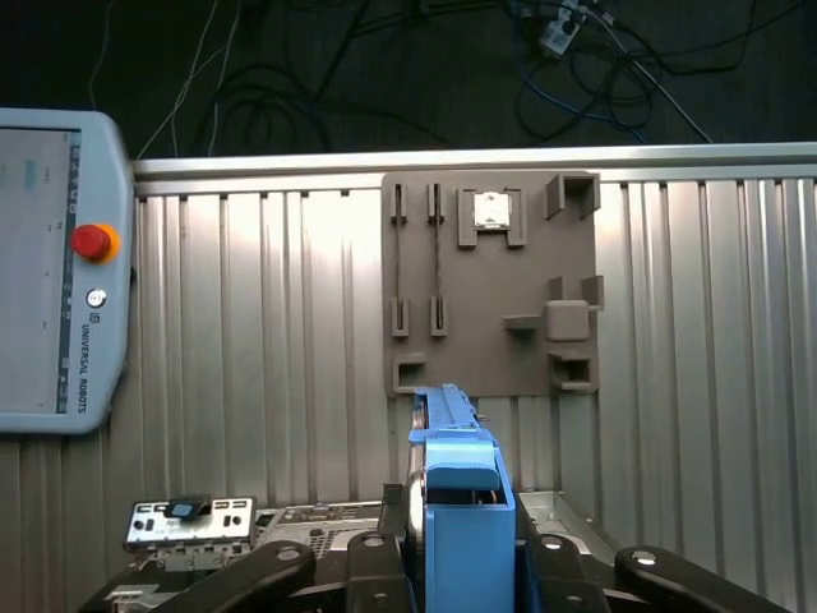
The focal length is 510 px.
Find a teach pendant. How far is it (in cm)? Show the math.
Location: (58, 268)
Edge pixels: (67, 111), (67, 433)
Size in pixels = 433 - 111 = 322 px
Real size ~ 29.3 cm
Distance from the camera = focal length * real size / size in pixels = 510 * 29.3 / 322 = 46.4 cm
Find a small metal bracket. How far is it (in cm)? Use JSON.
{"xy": [192, 524], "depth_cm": 35.5}
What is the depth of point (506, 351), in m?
0.483
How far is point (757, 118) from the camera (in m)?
1.302
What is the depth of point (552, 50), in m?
1.293
